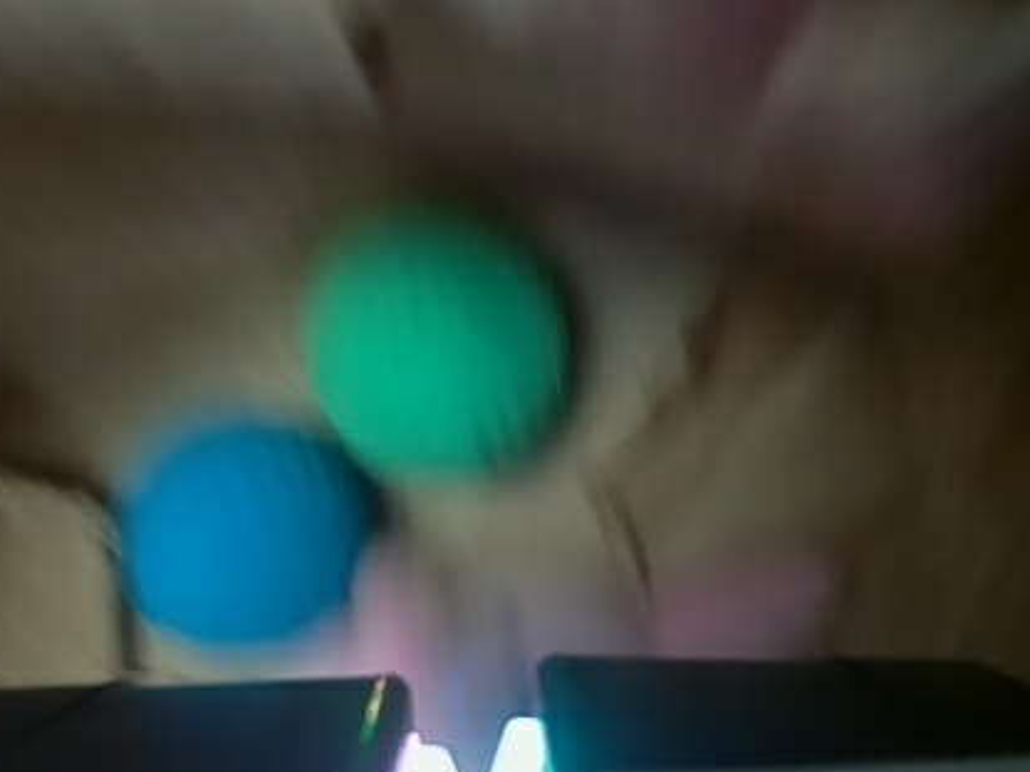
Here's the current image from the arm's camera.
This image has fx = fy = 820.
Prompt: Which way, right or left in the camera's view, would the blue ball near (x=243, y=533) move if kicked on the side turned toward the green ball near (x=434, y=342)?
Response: left

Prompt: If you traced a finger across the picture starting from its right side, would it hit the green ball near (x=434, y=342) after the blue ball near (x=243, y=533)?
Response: no

